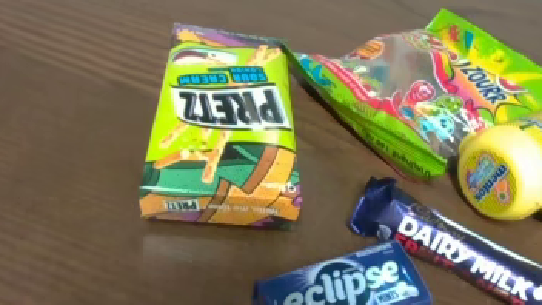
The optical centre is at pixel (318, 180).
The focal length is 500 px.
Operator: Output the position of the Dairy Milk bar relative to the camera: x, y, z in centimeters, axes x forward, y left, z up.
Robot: 25.7, -8.6, -4.6
